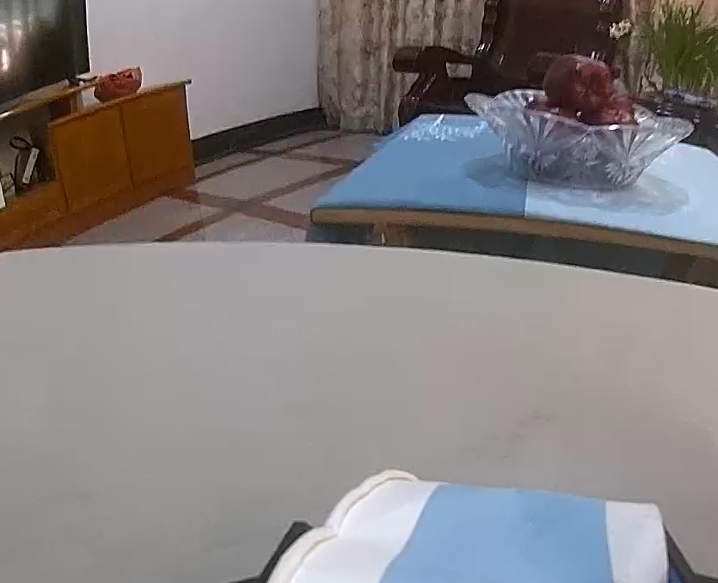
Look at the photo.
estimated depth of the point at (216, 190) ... 268.4 centimeters
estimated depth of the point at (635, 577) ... 7.6 centimeters
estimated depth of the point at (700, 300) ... 31.7 centimeters
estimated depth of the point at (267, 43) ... 339.4 centimeters
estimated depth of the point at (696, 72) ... 163.4 centimeters
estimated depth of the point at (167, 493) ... 21.2 centimeters
